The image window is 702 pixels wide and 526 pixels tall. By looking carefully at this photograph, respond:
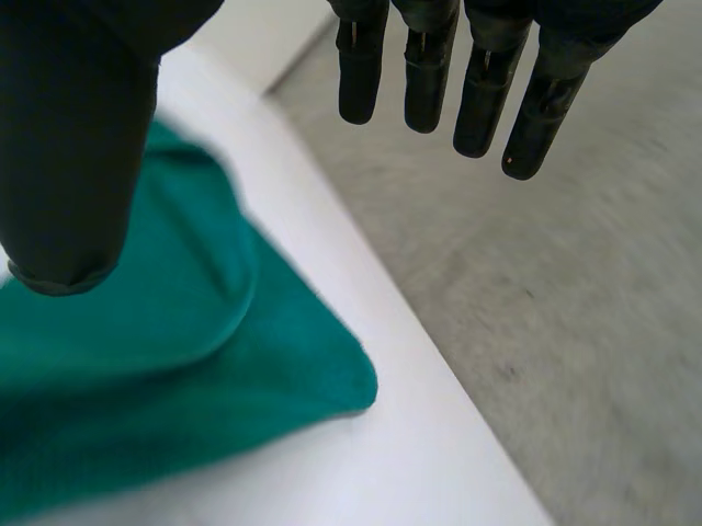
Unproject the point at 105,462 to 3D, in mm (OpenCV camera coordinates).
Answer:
(-117, 99, 207)

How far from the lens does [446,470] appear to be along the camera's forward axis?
0.454 metres

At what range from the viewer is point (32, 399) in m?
0.202

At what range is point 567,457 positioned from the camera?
1.930 feet

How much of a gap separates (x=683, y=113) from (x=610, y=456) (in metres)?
0.468

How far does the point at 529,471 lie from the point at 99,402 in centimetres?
59.3

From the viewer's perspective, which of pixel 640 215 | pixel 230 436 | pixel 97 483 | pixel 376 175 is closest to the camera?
pixel 97 483

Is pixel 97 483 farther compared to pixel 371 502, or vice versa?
pixel 371 502

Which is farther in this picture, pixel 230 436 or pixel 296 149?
pixel 296 149

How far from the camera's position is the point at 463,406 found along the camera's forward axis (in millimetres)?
622

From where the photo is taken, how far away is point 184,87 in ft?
2.064

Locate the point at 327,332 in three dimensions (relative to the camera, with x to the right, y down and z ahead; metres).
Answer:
(-0.019, 0.071, 0.423)

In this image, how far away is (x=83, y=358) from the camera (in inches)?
9.07

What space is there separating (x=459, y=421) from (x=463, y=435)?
0.022 m

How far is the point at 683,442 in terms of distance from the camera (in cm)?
52.6

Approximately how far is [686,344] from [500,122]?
410 millimetres

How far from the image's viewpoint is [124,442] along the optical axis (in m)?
0.221
